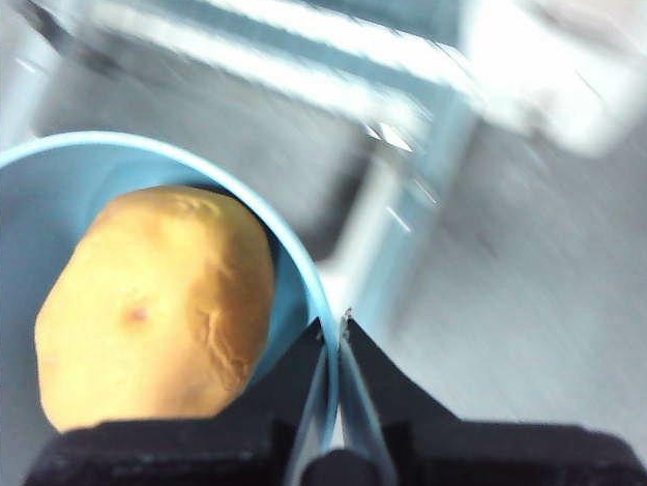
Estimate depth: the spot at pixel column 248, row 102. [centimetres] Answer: approx. 32.6 centimetres
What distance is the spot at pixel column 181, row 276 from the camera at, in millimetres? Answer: approx. 127 millimetres
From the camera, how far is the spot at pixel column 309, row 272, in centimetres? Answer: approx. 11.4 centimetres
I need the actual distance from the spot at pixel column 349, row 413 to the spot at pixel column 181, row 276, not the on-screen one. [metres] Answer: approx. 0.058 metres
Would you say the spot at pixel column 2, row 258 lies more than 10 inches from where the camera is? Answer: no
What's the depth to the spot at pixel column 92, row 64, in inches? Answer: approx. 14.1 inches
